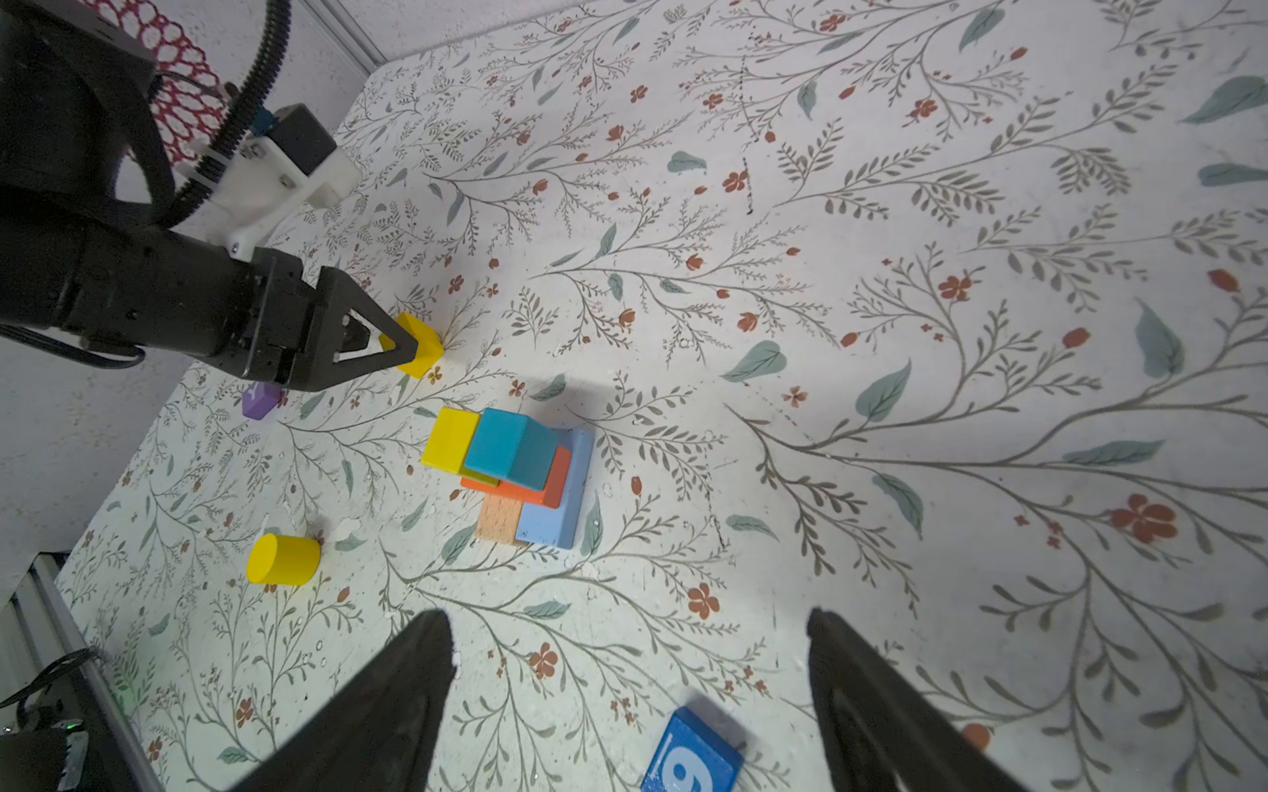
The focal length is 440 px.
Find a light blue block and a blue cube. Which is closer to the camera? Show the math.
Light blue block: pixel (512, 449), depth ≈ 20.6 cm
Blue cube: pixel (697, 763), depth ≈ 17.0 cm
Compare the depths: 17.0 < 20.6
Closer to the camera: blue cube
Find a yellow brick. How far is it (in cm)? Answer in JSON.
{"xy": [456, 422], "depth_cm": 22.7}
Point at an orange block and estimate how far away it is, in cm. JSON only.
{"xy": [548, 499], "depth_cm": 22.8}
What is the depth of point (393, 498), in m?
0.310
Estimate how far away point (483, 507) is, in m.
0.257
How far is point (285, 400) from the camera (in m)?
0.415
